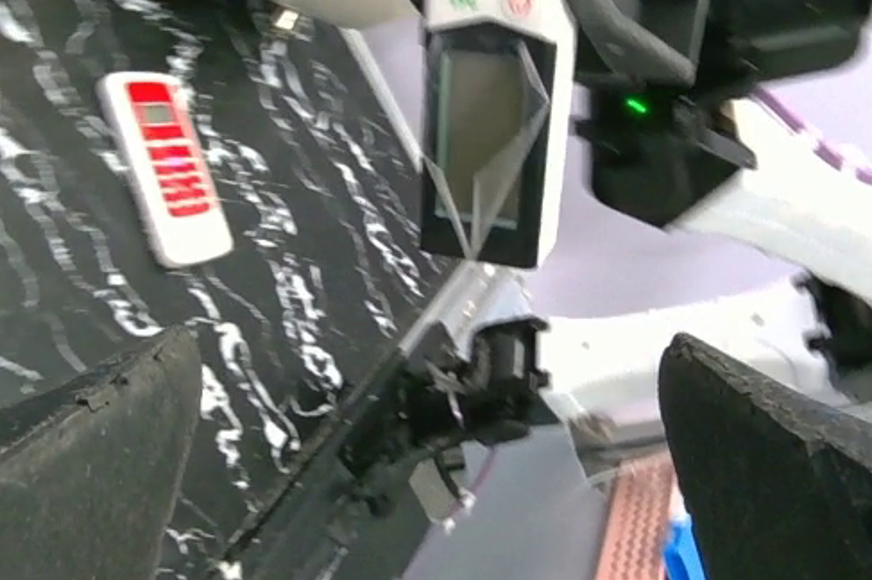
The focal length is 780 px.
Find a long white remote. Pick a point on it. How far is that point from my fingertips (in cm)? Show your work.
Where the fingertips would meet: pixel (426, 336), depth ≈ 14.9 cm
Long white remote: pixel (144, 101), depth ≈ 51.7 cm
Ahead = object depth - fingertip depth = 51.7 - 14.9 = 36.8 cm
Right of the fingertips ≈ -19.5 cm
Down from the fingertips ≈ -11.3 cm
Total distance = √(ahead² + right² + down²) = √(36.8² + (-19.5)² + (-11.3)²) = 43.2 cm
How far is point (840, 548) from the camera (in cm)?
8.1
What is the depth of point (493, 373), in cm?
58.0
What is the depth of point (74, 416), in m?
0.098
